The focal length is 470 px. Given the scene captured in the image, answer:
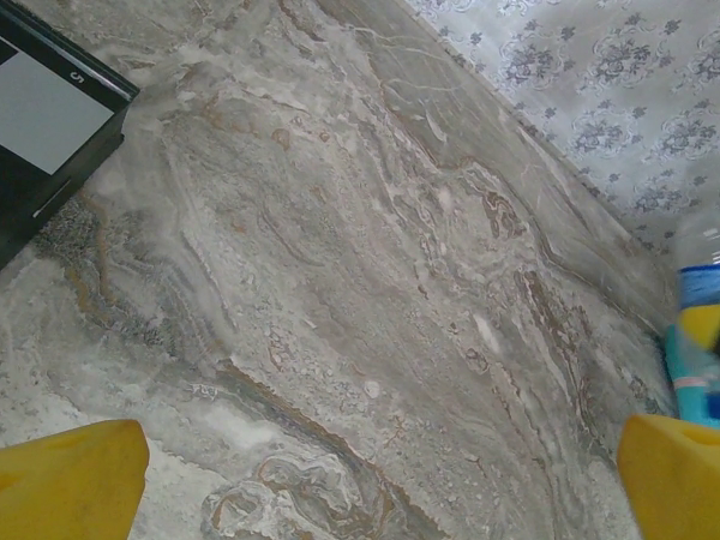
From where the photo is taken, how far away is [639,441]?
0.085 meters

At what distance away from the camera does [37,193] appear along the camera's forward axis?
17.8 centimetres

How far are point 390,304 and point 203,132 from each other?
154 millimetres

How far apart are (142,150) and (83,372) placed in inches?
4.61

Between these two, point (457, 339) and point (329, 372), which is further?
point (457, 339)

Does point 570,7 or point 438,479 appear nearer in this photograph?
point 438,479

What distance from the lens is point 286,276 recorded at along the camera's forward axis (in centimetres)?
27.1

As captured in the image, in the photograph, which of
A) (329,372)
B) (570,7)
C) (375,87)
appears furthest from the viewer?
(570,7)

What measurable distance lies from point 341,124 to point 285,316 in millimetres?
154

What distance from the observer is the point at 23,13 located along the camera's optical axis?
19.7 cm

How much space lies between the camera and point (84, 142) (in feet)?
0.635

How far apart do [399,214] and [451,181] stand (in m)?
0.075

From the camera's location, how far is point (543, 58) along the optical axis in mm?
464

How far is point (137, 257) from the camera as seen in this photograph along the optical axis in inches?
9.04

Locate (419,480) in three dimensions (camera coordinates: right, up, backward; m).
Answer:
(0.035, -0.122, -0.272)

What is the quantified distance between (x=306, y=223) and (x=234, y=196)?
0.151ft

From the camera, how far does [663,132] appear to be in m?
0.482

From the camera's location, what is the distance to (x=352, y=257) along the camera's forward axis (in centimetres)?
30.3

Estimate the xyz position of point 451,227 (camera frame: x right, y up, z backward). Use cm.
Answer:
(7.2, 3.3, -36.7)

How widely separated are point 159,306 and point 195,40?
0.174m

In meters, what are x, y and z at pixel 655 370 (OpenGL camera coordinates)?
(0.301, -0.102, -0.467)

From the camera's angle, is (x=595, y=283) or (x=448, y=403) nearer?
(x=448, y=403)

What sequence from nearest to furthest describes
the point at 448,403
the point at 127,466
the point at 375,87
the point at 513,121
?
1. the point at 127,466
2. the point at 448,403
3. the point at 375,87
4. the point at 513,121
